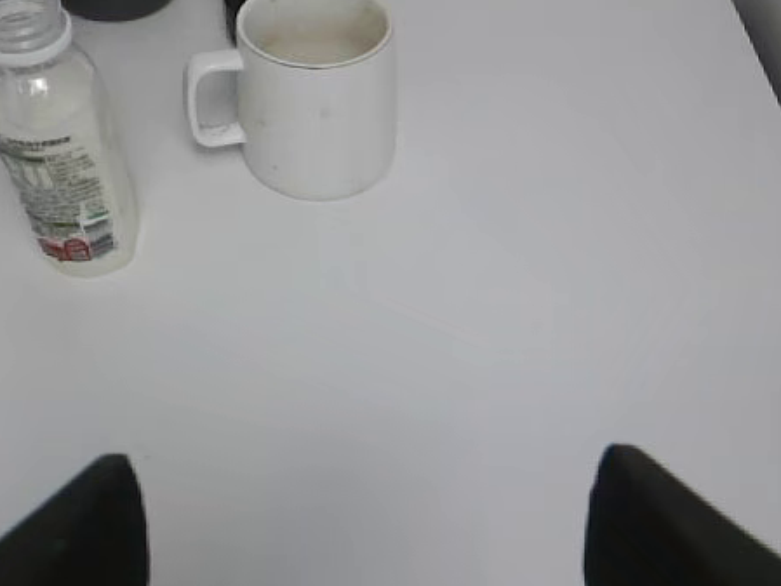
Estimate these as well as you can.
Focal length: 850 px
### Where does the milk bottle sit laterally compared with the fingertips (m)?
0.131 to the left

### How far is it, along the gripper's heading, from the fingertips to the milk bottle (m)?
0.275

